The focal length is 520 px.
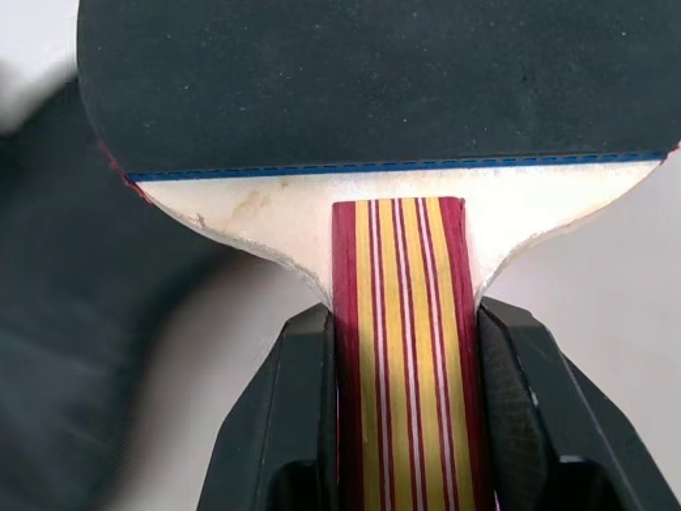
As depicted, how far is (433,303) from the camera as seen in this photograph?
85 millimetres

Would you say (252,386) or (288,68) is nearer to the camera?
(252,386)

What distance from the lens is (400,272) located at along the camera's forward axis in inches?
3.48

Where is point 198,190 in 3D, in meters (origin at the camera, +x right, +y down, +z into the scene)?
(-0.028, -0.013, 0.103)

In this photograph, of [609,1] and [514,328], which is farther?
[609,1]

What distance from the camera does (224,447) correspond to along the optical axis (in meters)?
0.06

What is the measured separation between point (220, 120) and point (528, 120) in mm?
62

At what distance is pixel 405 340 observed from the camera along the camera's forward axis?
8.2 cm

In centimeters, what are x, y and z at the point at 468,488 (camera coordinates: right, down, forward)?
(1.9, 3.5, 7.5)

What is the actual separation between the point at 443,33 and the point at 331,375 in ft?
0.24

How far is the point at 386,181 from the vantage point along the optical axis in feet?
0.33

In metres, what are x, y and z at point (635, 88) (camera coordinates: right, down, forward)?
(0.061, -0.034, 0.105)

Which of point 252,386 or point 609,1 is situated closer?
point 252,386

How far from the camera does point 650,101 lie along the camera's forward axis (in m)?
0.10

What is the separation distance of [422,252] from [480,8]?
55mm

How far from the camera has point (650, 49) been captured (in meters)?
0.11

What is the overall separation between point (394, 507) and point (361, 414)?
0.046 feet

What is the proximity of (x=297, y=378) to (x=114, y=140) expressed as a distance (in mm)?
67

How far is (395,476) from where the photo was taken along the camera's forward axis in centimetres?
7.5

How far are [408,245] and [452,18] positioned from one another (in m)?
0.05

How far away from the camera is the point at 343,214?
0.10 meters
